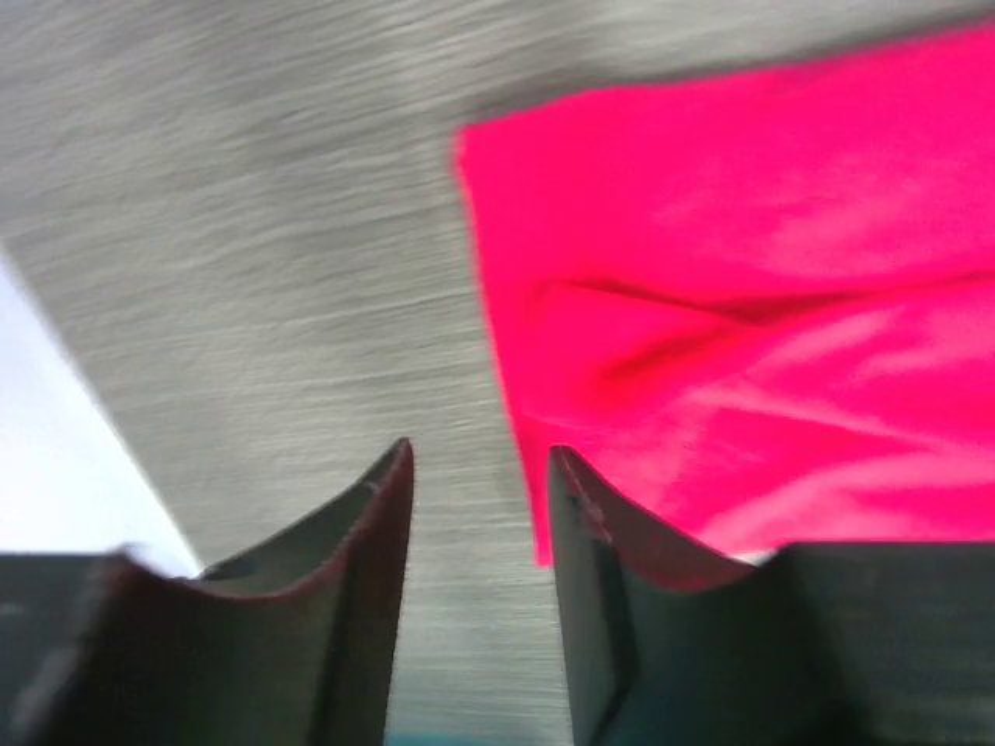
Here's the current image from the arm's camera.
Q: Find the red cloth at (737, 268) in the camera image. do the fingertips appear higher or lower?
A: Lower
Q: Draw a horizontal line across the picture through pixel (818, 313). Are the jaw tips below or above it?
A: Below
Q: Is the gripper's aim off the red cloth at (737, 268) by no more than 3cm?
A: No
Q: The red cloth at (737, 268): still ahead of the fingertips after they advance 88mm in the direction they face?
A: No
